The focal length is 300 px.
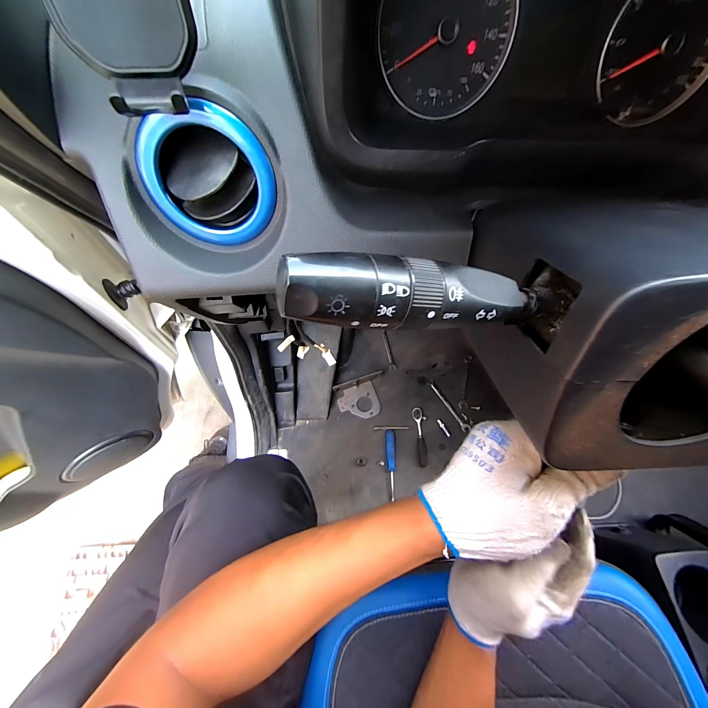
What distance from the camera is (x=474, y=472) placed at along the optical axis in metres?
0.230

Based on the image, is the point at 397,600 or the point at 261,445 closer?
the point at 397,600

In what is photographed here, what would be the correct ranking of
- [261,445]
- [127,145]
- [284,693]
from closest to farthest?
[127,145] → [284,693] → [261,445]

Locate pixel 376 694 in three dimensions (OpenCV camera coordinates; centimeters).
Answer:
(2.5, 38.6, 34.0)

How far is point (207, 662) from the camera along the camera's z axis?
0.727 ft

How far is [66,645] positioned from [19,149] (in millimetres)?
672

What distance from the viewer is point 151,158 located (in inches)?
7.11

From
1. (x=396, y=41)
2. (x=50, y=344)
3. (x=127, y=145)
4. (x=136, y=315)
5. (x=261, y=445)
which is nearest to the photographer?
(x=127, y=145)

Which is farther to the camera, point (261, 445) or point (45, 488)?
point (261, 445)

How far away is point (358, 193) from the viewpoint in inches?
8.78

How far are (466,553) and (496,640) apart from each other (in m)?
0.165

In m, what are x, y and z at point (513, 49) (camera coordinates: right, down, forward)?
(0.122, -0.233, 0.230)

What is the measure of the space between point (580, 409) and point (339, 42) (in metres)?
0.197

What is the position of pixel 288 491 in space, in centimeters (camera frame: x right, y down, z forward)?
(-7.6, 16.1, 35.1)

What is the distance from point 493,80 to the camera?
0.793 feet

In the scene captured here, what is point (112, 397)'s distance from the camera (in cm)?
49.1

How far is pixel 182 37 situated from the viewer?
0.444 ft

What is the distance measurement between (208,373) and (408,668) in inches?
24.36

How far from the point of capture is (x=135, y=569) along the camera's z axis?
52.3 cm

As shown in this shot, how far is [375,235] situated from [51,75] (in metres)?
0.200

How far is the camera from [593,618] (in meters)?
0.378

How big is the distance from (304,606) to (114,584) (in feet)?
1.659

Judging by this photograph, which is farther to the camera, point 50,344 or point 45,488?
point 45,488
